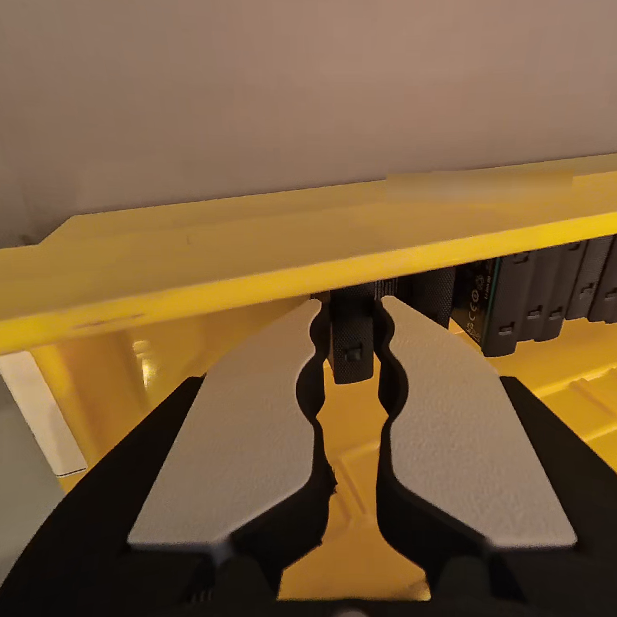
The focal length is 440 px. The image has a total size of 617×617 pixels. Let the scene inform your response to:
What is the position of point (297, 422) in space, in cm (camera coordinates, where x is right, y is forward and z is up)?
(-0.1, 8.3, -2.2)

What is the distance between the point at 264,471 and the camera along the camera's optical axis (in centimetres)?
7.3

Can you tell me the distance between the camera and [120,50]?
132 millimetres

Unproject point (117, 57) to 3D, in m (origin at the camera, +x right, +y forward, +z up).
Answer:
(-0.052, 0.132, 0.069)

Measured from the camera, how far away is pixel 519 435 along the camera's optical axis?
0.247 feet

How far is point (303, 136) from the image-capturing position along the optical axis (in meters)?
0.155

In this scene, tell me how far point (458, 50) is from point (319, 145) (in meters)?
0.061

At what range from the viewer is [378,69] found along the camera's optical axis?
0.502 feet

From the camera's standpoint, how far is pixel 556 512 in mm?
62

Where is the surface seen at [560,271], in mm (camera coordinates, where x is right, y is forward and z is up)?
(97, 157, 13)

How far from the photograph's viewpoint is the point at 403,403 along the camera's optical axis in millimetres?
87

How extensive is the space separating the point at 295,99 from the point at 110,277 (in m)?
0.107

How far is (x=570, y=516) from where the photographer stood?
2.40 inches

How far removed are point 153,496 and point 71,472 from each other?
0.065 metres

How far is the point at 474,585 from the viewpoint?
0.175 ft
